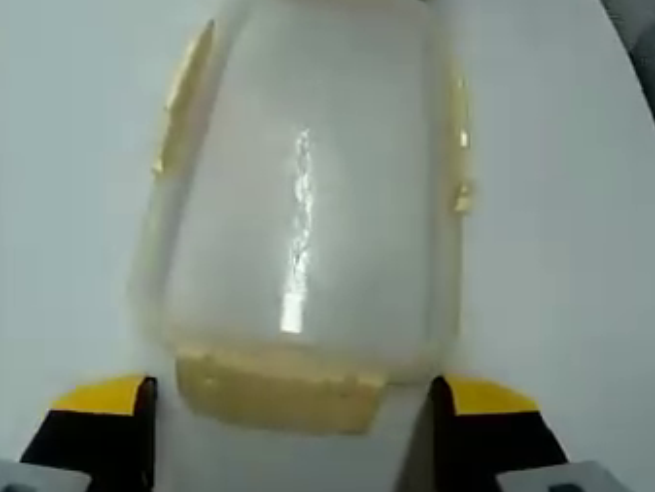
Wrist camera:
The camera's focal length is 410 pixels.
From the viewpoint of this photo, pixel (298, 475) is 12 centimeters away.
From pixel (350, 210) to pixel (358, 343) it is 5 centimeters.
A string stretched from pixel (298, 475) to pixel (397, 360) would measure 5 centimeters.
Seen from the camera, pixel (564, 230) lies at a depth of 15 centimeters.
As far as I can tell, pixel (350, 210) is 15 centimeters from the camera.
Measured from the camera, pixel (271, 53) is 17 centimeters away.
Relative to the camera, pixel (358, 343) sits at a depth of 14 centimeters.
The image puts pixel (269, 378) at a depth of 13 centimeters.
